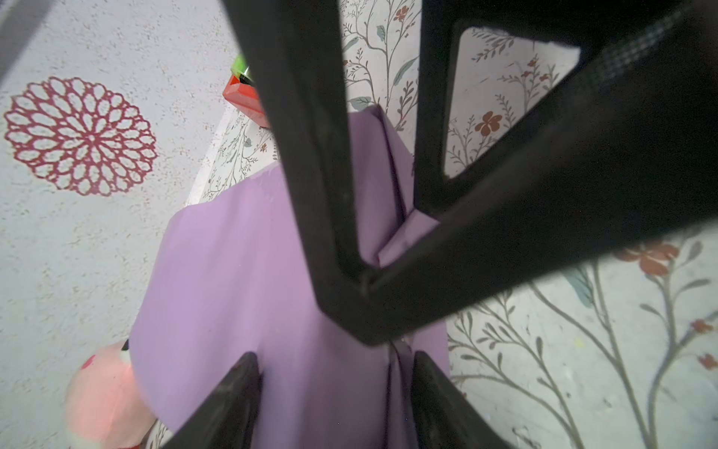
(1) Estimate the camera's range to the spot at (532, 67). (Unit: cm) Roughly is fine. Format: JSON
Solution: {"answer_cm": 14}
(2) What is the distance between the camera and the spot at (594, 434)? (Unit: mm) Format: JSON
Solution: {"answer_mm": 87}
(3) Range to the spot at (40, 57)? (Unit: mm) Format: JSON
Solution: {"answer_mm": 366}
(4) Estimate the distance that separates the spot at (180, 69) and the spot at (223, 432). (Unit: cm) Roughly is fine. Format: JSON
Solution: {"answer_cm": 61}
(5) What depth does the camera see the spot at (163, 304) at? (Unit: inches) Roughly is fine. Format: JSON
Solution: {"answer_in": 6}
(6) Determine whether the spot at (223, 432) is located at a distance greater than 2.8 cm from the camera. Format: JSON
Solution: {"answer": true}
